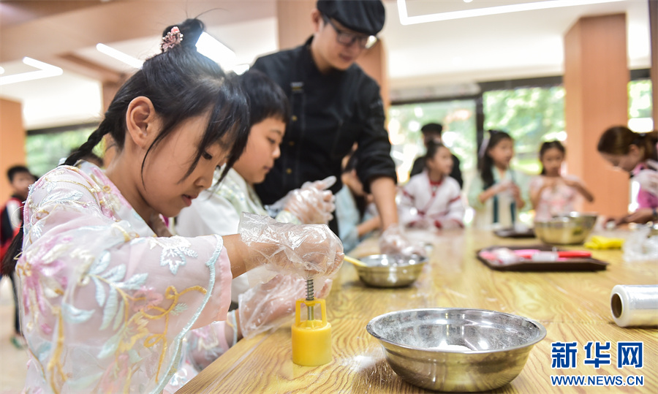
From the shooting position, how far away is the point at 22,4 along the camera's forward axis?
14.8 feet

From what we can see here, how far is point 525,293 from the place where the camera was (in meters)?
1.13

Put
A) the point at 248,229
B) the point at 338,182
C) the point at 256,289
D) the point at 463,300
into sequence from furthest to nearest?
the point at 338,182
the point at 463,300
the point at 256,289
the point at 248,229

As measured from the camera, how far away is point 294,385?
0.62 meters

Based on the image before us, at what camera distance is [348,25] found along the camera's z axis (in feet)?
4.94

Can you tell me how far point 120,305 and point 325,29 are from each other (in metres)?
1.34

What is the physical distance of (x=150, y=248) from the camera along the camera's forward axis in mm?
582

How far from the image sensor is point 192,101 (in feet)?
2.68

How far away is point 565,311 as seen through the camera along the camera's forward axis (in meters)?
0.95

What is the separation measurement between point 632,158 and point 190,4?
2.98 m

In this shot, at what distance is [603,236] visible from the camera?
2262mm

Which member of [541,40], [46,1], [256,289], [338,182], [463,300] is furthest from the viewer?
[541,40]

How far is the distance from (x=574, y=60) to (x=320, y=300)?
20.9 ft

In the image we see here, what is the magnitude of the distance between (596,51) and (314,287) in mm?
6280

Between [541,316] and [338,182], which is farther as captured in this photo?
[338,182]

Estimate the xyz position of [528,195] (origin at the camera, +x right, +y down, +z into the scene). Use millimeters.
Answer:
(1921, -14, 4176)

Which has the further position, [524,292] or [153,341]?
[524,292]

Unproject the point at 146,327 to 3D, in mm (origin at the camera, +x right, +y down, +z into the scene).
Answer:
(-242, 173, 574)

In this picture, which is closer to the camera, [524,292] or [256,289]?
[256,289]

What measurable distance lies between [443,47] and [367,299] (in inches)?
235

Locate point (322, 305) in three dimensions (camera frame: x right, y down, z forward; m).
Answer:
(-0.01, 0.18, 0.72)

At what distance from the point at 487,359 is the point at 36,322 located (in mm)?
566

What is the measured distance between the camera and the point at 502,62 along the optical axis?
23.3 ft
